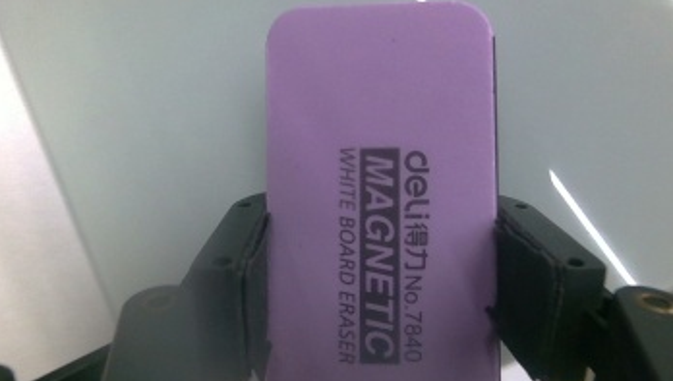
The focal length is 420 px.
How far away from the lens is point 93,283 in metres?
0.151

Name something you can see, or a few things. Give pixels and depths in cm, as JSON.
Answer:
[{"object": "purple eraser", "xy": [381, 219], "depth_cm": 7.8}, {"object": "board", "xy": [171, 84], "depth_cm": 14.6}]

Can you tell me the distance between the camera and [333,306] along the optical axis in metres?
0.078

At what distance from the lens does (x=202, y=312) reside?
0.064 metres

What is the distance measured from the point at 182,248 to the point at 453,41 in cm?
10.7

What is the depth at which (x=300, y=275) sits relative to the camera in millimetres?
79

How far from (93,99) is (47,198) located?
4.1 centimetres

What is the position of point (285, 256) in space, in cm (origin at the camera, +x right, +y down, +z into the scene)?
(-1.0, 1.2, 7.9)

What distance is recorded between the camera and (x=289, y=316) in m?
0.078

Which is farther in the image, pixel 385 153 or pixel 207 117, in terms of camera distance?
pixel 207 117

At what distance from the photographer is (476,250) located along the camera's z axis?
0.253 feet

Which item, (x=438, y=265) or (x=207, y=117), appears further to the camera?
(x=207, y=117)

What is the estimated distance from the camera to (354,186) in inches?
3.11

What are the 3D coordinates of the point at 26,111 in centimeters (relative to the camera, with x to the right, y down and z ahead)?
(-12.3, -3.1, 16.7)

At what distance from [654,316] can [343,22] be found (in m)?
0.071

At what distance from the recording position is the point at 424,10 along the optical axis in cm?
8.1

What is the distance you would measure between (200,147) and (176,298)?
8.6 cm

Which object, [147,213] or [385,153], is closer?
[385,153]
